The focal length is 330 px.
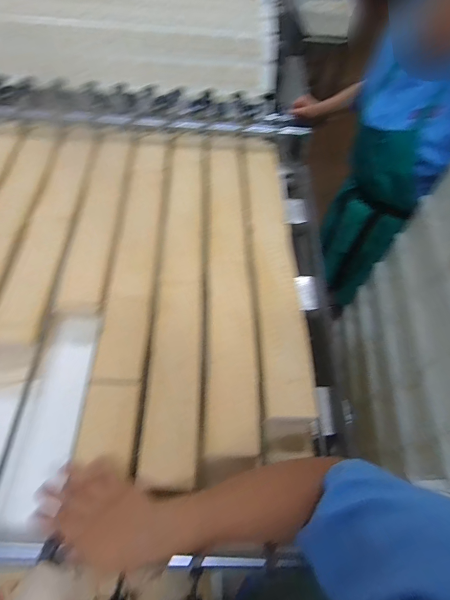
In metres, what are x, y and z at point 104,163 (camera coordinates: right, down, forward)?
(-0.278, -0.313, 0.768)

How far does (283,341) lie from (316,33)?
99.31 inches

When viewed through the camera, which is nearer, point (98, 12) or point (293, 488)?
point (293, 488)

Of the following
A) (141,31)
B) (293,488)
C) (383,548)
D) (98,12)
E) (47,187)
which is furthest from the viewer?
(98,12)

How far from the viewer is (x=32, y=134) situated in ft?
2.667

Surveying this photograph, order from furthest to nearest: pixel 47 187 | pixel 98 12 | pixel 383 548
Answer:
pixel 98 12 > pixel 47 187 > pixel 383 548

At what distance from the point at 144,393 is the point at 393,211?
2.890ft

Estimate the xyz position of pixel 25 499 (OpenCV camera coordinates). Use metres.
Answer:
(-0.274, 0.274, 0.459)

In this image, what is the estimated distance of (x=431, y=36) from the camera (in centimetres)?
71.8

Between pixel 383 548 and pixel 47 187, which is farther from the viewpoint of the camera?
pixel 47 187

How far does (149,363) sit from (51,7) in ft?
4.934

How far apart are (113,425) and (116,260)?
0.986ft

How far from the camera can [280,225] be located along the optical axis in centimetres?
71.6

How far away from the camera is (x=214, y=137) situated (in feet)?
2.728

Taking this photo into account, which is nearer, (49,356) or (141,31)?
(49,356)

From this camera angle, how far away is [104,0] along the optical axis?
129.3 centimetres

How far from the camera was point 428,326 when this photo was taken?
770 millimetres

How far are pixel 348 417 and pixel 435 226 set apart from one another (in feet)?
1.671

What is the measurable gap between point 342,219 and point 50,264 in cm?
91.1

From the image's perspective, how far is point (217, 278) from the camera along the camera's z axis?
621mm

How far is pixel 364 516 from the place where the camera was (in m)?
0.298

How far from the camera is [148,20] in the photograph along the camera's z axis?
128.5 cm

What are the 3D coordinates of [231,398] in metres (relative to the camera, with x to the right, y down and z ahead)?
(0.011, 0.150, 0.510)
